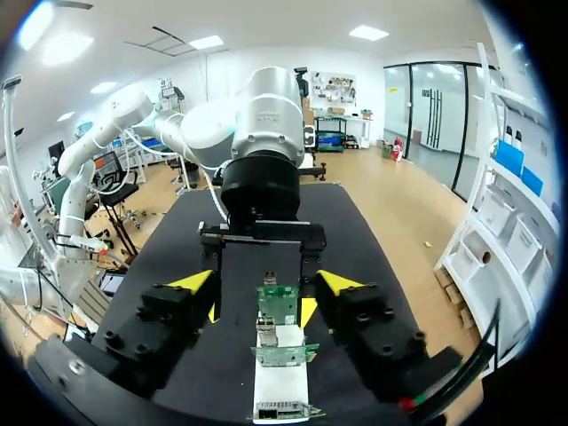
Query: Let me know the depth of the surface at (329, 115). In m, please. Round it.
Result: approximately 3.6 m
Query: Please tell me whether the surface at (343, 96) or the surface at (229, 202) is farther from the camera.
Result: the surface at (343, 96)
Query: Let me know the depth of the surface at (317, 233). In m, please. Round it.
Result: approximately 0.2 m
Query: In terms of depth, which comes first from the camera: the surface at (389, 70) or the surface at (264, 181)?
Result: the surface at (264, 181)
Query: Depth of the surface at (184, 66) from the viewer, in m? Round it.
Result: approximately 3.0 m
